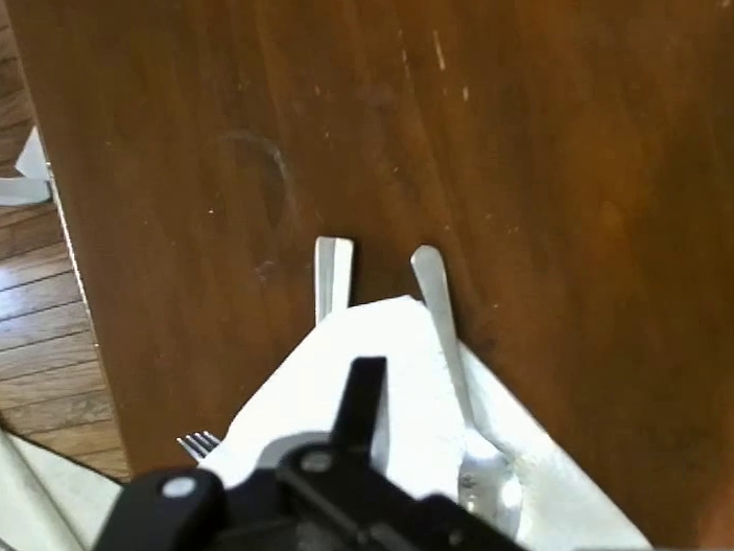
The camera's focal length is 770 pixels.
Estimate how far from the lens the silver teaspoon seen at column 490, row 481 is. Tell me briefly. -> It's 12.9 in away.
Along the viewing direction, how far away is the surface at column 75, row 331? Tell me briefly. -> About 58.5 in from the camera.
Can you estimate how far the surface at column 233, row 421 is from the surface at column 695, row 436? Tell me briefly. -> 8.5 in
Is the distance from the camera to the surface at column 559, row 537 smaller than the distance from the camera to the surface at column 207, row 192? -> Yep.
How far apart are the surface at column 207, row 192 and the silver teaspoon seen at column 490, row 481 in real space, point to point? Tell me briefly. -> It comes to 7.4 in.
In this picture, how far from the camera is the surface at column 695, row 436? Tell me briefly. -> Close to 11.3 in.
